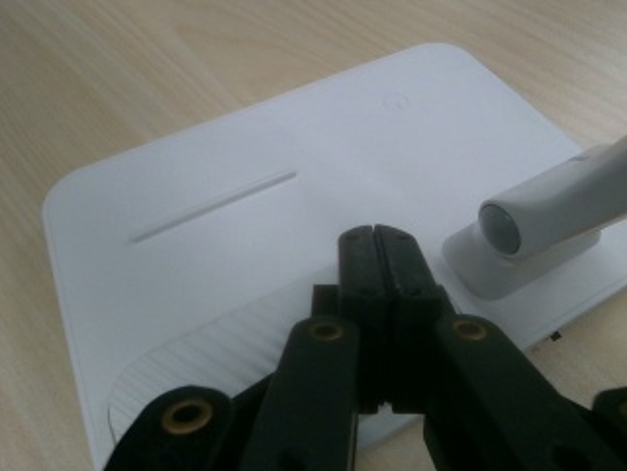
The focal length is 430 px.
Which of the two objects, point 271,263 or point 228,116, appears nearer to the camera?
point 271,263

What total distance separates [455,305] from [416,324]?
4.4 centimetres

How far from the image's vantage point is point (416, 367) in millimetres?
77

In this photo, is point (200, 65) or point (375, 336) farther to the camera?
point (200, 65)

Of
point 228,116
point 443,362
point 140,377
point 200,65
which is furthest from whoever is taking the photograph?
point 200,65

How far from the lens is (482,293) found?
0.380 ft

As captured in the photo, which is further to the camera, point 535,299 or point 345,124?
point 345,124

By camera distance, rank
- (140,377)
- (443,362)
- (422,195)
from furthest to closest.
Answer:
1. (422,195)
2. (140,377)
3. (443,362)

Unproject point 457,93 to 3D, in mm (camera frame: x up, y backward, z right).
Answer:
(55, -162, 56)

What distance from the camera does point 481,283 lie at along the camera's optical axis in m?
0.115

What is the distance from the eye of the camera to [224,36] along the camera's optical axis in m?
0.206

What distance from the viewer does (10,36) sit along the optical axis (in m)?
0.209

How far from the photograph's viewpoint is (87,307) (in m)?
0.123

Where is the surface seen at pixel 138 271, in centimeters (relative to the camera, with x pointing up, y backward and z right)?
(-1.1, -12.9, -5.2)

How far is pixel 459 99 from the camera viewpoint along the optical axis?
0.525 feet

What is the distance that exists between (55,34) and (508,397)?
0.803 ft

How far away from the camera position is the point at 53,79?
19.3 cm

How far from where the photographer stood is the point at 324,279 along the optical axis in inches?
4.80

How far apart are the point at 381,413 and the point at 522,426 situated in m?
0.067

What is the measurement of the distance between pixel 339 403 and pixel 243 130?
122 millimetres

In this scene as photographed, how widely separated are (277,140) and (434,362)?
10.5cm

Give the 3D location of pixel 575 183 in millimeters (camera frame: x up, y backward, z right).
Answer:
(10, -76, 48)

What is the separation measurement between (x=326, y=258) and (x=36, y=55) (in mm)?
175
